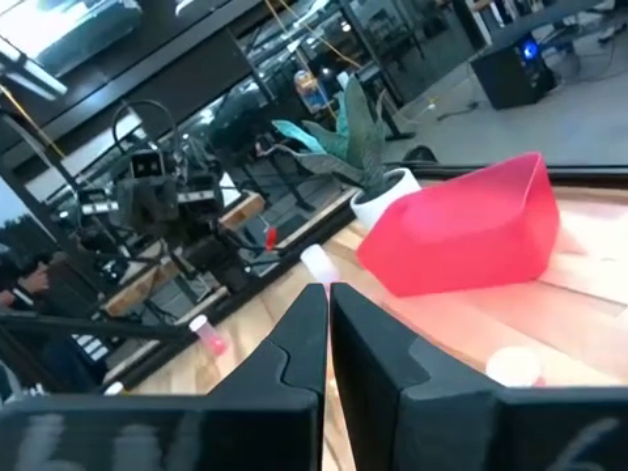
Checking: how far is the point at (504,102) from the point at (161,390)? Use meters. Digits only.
3.66
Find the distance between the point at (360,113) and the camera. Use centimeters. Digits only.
55
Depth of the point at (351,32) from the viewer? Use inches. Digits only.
182
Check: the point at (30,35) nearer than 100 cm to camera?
no
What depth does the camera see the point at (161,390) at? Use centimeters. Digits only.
65
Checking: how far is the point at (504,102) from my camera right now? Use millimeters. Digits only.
3550
